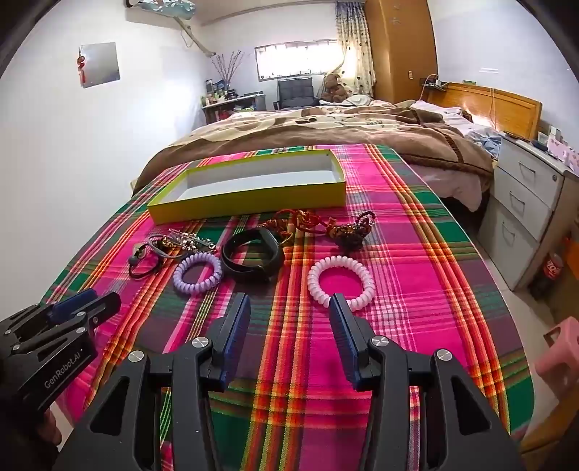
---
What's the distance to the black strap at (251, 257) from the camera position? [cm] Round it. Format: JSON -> {"answer_cm": 21}
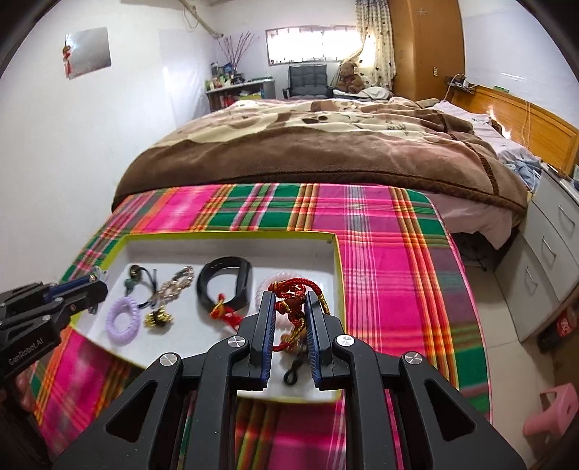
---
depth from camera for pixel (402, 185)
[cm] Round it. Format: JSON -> {"answer_cm": 56}
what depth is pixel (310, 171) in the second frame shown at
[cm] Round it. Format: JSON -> {"answer_cm": 61}
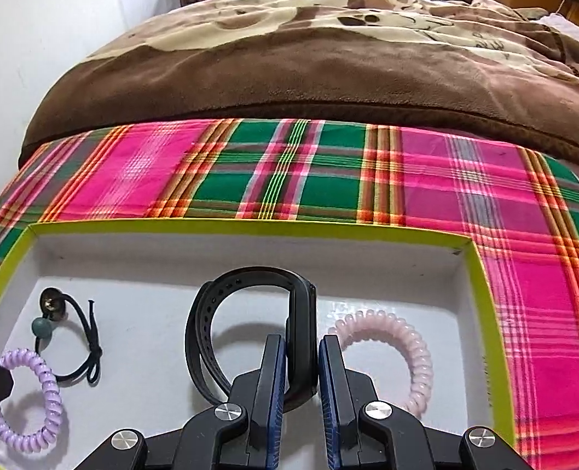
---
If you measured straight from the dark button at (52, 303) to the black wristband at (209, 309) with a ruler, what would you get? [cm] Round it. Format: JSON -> {"answer_cm": 11}
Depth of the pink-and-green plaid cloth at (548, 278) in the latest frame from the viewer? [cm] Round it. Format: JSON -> {"answer_cm": 16}
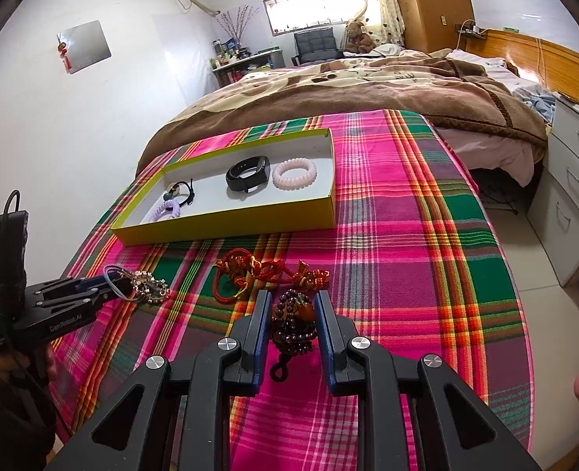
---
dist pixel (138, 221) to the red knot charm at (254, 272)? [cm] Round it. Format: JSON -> {"answer_cm": 25}
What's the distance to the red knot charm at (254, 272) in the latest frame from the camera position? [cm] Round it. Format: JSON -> {"answer_cm": 15}
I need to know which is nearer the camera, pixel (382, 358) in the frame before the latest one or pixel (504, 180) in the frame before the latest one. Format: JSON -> {"answer": "pixel (382, 358) in the frame before the latest one"}
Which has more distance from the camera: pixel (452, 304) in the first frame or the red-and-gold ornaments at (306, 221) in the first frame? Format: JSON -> {"answer": "red-and-gold ornaments at (306, 221) in the first frame"}
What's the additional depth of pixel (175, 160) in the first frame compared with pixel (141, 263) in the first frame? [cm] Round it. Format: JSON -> {"answer_cm": 60}
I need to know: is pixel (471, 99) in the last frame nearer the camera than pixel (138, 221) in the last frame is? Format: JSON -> {"answer": false}
